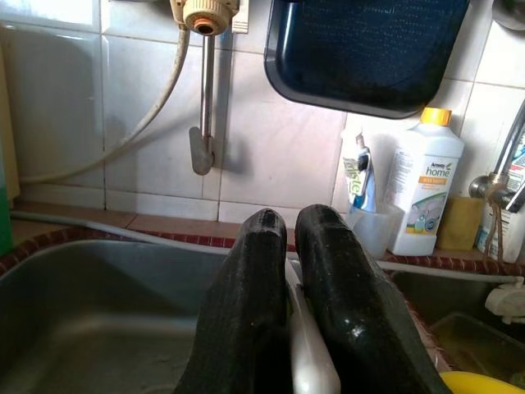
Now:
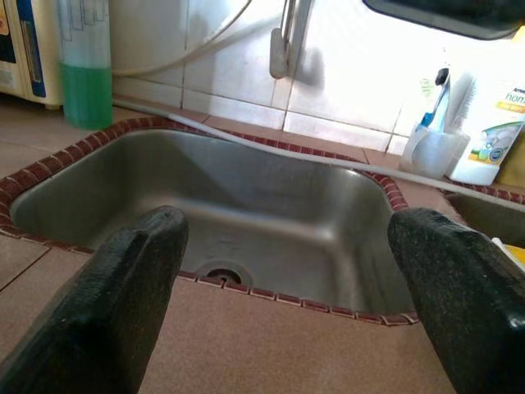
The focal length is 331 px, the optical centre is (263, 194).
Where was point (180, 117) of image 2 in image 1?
[101, 225]
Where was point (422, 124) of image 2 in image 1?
[355, 206]
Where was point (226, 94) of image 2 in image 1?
[153, 191]
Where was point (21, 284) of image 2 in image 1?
out of view
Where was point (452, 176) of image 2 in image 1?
[394, 251]
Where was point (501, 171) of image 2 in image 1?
[439, 238]
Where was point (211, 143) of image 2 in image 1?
[137, 249]
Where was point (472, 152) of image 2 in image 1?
[407, 226]
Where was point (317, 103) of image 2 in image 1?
[249, 189]
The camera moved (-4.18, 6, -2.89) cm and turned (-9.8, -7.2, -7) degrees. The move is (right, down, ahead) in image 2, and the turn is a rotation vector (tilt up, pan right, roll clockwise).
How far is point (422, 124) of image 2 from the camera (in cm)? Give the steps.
In image 1: (355, 206)
Lens distortion: small
Without the rotation = (355, 206) rotated by (9.8, 7.2, 7) degrees = (404, 163)
Disparity in y = 163 - 124 = 39 px
Pixels from centre = 163 - 194 = -31 px
Depth = (focal length · move down - pixels from centre · move ahead) / disparity = (331 · 6 - (-31) · (-2.89)) / 39 = (1986 - 89.59) / 39 = 1896.41 / 39 = 48.6 cm
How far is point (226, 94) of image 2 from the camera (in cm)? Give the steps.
In image 1: (153, 191)
Lens distortion: small
Without the rotation = (153, 191) rotated by (9.8, 7.2, 7) degrees = (201, 124)
Disparity in y = 124 - 94 = 30 px
Pixels from centre = 124 - 194 = -70 px
Depth = (focal length · move down - pixels from centre · move ahead) / disparity = (331 · 6 - (-70) · (-2.89)) / 30 = (1986 - 202.3) / 30 = 1783.7 / 30 = 59.5 cm
